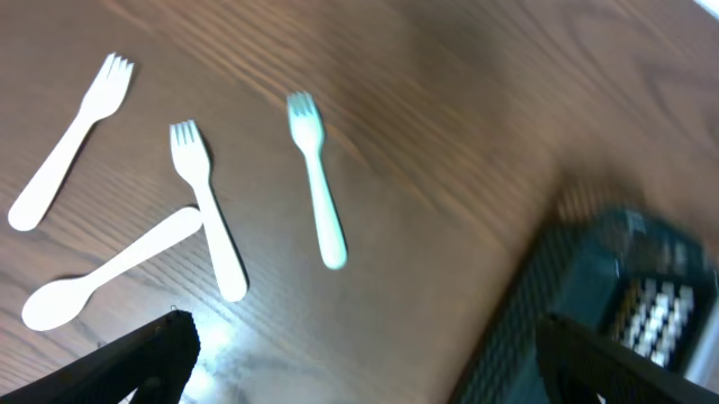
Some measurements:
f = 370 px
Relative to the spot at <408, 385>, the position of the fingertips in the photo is higher.
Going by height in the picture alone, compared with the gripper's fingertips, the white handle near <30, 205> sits higher.
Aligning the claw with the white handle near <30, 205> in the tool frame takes 27.1 centimeters to the left and 6.0 centimeters down.
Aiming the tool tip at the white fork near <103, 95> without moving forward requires 21.9 centimeters to the left and 1.9 centimeters up.
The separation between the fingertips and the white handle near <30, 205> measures 33.8 centimeters.
